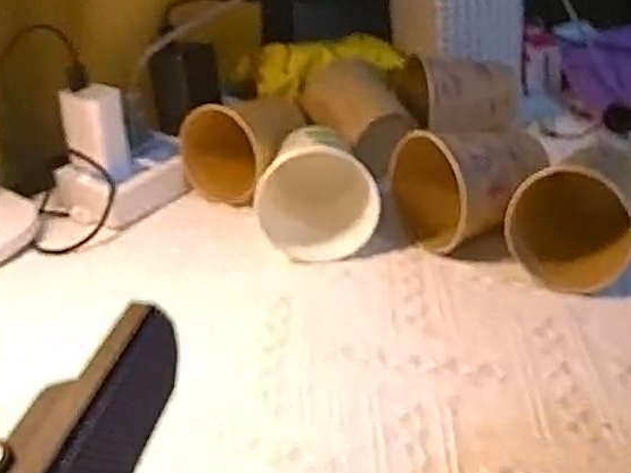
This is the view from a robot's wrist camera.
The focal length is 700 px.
<question>Express, in the camera's frame, the shift needed to bring the tan paper cup at (x=455, y=185) to the location of the white cup at (x=316, y=196): left/right, up/down, forward/back.
a. left: 8 cm / down: 0 cm / back: 2 cm
b. right: 8 cm / down: 0 cm / back: 2 cm</question>
<answer>a</answer>
<question>Is the measured width of the white cup at (x=316, y=196) above 4 cm?
a. No
b. Yes</question>
<answer>b</answer>
